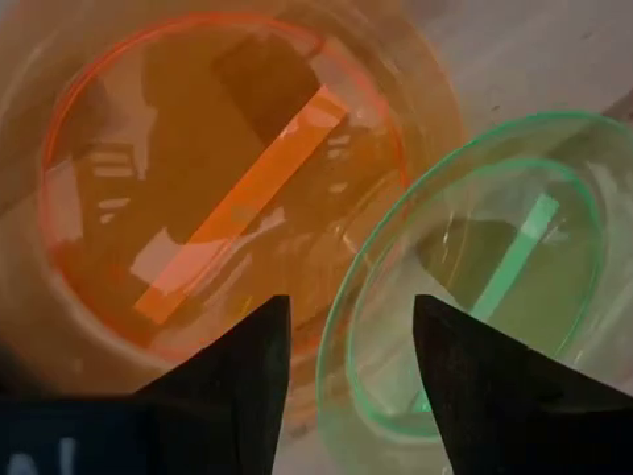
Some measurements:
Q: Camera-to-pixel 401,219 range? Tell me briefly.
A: Measured from the camera, pixel 401,219 is 6.2 in away.
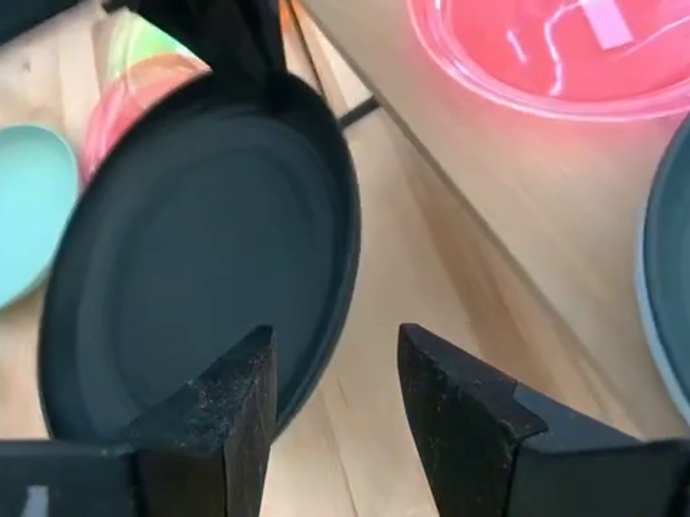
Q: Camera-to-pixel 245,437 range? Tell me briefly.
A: Measured from the camera, pixel 245,437 is 2.7 in away.
